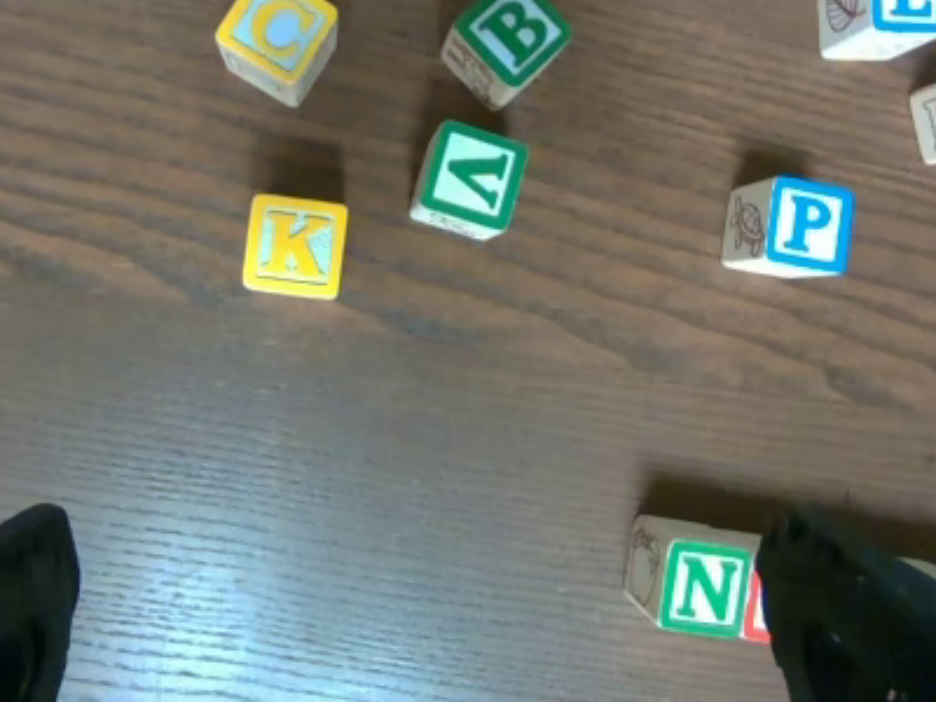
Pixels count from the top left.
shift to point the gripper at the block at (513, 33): 3 centimetres right, 3 centimetres up
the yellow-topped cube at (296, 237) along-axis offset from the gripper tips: 15 centimetres
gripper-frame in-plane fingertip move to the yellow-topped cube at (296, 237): 4 centimetres left, 2 centimetres down
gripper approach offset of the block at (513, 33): 19 centimetres
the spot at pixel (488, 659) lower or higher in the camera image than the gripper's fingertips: lower
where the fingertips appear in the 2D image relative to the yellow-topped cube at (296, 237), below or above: below
